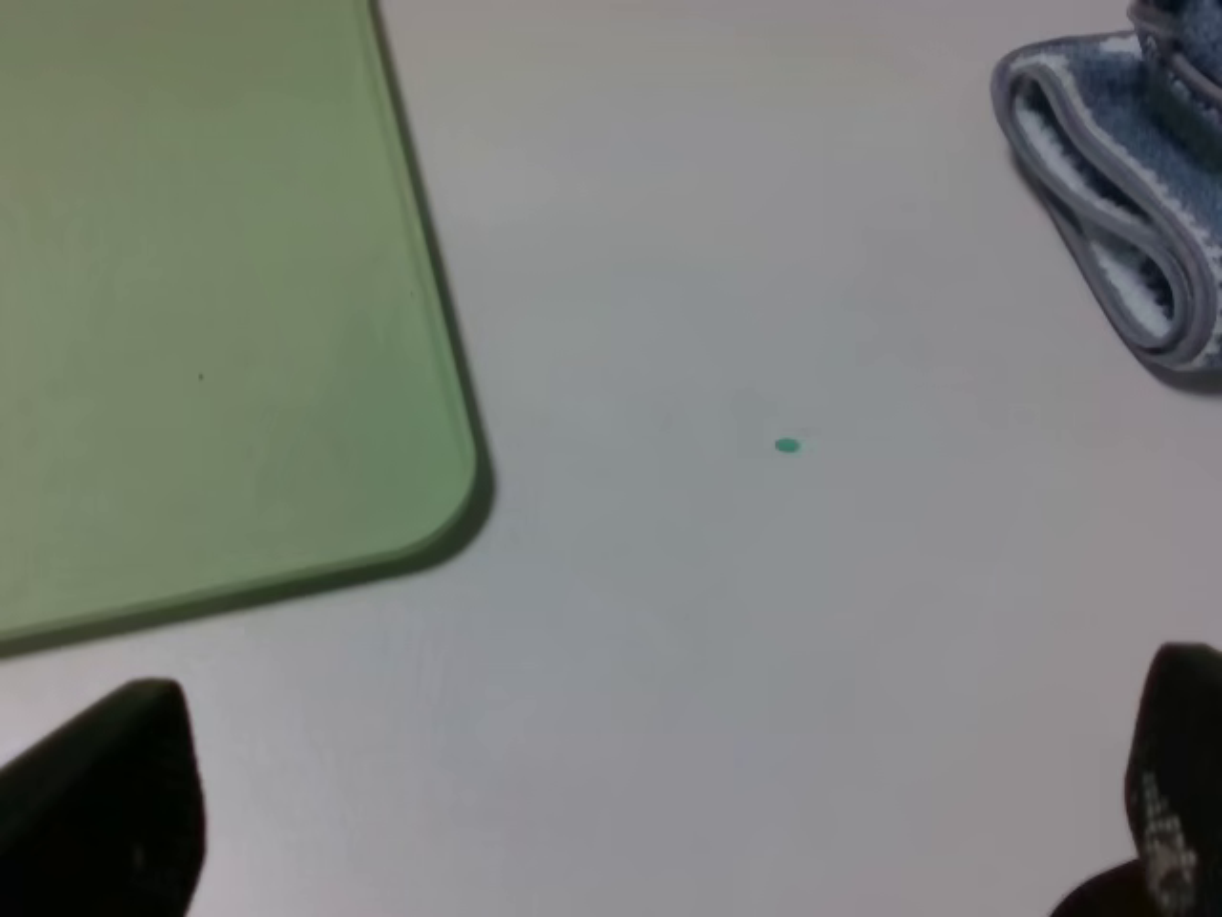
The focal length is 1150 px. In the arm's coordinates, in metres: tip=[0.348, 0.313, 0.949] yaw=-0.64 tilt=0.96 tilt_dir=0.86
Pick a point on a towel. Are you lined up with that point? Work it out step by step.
Towel: pixel (1127, 190)
Spot straight below the gripper: below the picture
Error right in the picture ≈ 0.198 m
Error up in the picture ≈ 0.266 m
Picture right, in the arm's axes = (cos(yaw), sin(yaw)) = (cos(-0.64), sin(-0.64)) = (0.802, -0.597)
Picture up, in the arm's axes = (-sin(yaw), cos(yaw)) = (0.597, 0.802)
Move = error right × picture right + error up × picture up = 0.198 × (0.802, -0.597) + 0.266 × (0.597, 0.802) = (0.318, 0.095) m
Target = tip + move = (0.348, 0.313) + (0.318, 0.095) = (0.666, 0.408) m
Length of the move = √(0.318² + 0.095²) = 0.332 m
Lined up (within 0.02 m)? 0.332 ≥ 0.02, so no
